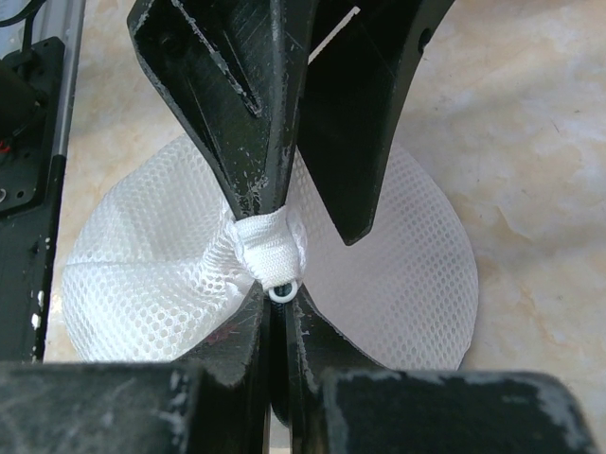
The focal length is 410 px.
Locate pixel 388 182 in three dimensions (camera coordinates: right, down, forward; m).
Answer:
(0.049, -0.026, 0.237)

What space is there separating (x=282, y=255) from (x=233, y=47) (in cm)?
6.4

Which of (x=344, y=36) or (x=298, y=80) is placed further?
(x=344, y=36)

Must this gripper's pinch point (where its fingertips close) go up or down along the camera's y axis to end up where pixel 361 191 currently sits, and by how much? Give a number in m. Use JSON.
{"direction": "up", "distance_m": 0.035}

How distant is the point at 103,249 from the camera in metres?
0.188

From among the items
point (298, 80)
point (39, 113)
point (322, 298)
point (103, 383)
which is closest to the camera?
point (103, 383)

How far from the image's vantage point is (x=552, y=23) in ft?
0.910

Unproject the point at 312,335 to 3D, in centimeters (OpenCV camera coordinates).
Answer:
(0.2, 2.4, 9.2)

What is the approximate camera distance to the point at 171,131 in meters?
0.325

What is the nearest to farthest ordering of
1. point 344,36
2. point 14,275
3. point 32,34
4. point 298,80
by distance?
point 298,80, point 344,36, point 14,275, point 32,34

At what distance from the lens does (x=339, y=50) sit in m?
0.156

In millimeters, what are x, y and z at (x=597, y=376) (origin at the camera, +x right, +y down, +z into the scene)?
(137, 70, 192)

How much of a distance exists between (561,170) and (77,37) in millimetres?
453

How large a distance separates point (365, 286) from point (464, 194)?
9.0 centimetres

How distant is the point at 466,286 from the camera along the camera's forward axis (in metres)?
0.217

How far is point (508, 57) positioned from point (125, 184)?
0.837 feet

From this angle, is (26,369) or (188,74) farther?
(188,74)

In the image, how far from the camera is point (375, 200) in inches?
5.96

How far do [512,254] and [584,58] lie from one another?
5.62 inches

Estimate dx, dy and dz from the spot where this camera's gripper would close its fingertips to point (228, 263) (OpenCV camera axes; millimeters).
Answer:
(-22, -7, 16)

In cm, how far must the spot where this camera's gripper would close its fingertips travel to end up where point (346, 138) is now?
6.0

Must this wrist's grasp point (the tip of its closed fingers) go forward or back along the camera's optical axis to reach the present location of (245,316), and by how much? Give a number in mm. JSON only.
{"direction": "back", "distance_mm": 45}

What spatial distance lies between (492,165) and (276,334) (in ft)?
0.630

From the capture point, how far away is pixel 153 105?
34.4 centimetres

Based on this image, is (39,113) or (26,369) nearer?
(26,369)

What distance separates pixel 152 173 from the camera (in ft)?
0.672

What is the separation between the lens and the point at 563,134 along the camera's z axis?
244 mm
